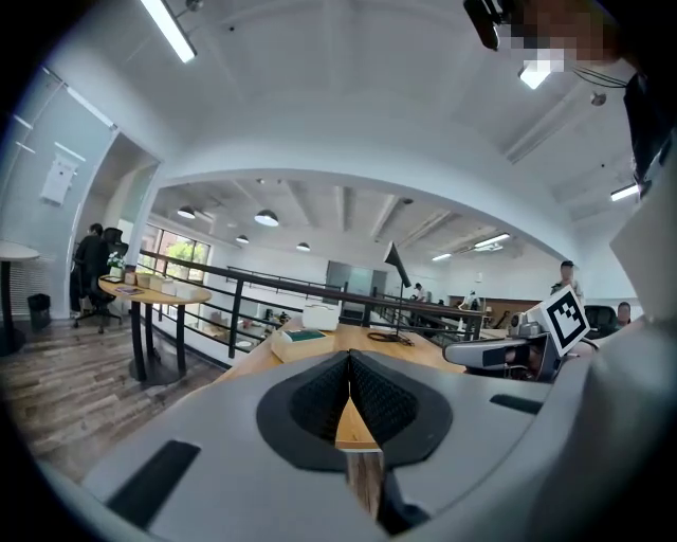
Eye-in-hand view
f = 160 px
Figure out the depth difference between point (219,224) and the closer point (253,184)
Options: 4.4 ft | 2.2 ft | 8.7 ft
2.2 ft
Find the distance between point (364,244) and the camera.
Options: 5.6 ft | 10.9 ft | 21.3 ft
21.3 ft
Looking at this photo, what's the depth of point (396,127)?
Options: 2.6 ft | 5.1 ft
5.1 ft
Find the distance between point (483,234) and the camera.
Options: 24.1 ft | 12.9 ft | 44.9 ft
12.9 ft
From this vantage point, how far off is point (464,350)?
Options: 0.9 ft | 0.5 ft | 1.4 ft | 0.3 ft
0.5 ft
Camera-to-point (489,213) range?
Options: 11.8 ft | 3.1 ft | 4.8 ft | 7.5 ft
4.8 ft
